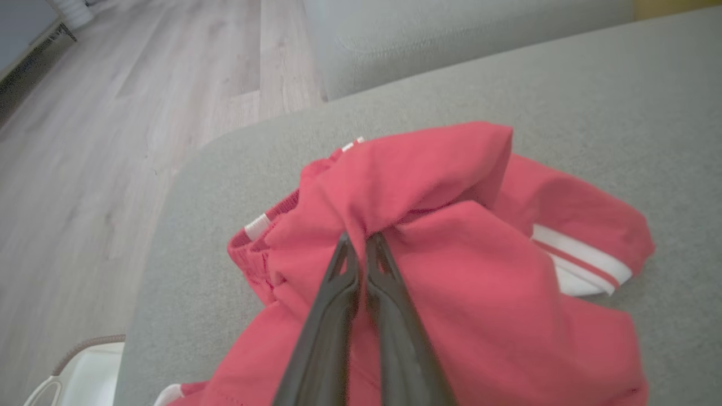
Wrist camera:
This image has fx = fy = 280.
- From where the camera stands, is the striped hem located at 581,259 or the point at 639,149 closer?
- The striped hem located at 581,259
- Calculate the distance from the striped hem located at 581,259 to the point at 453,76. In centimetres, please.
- 23.9cm
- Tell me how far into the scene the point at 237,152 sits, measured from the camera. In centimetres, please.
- 30.7cm
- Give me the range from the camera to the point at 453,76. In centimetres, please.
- 30.1cm
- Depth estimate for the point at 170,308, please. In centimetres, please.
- 21.8cm
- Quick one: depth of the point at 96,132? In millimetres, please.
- 1101mm
